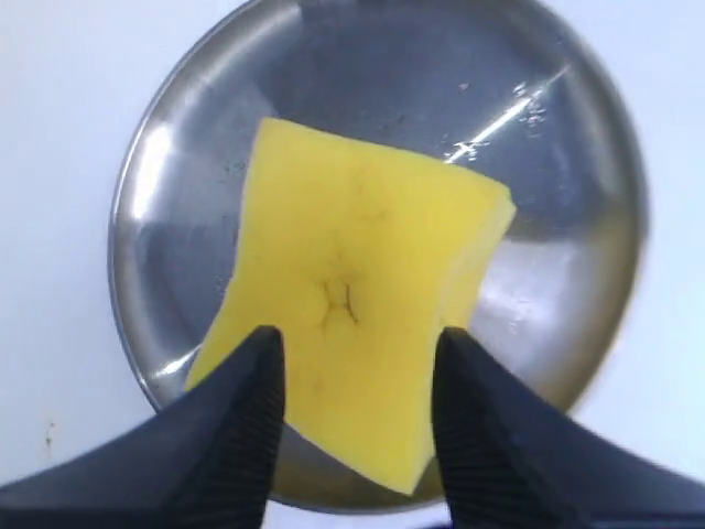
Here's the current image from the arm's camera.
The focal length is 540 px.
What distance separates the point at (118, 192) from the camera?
about 28.6 cm
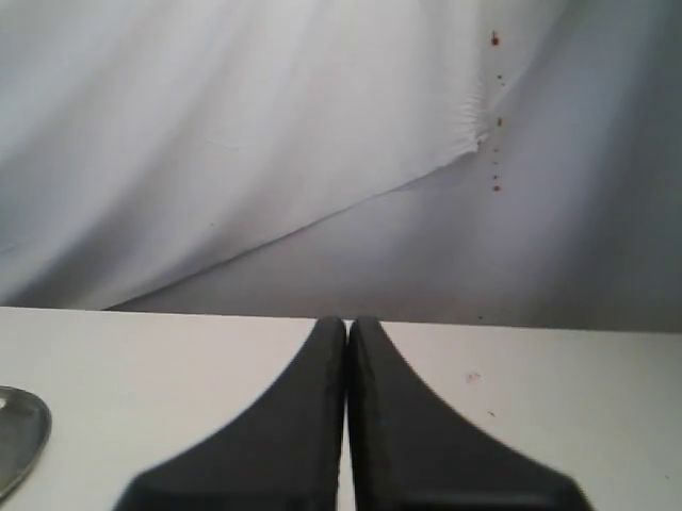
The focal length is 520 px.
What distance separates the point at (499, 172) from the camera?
about 78.7 cm
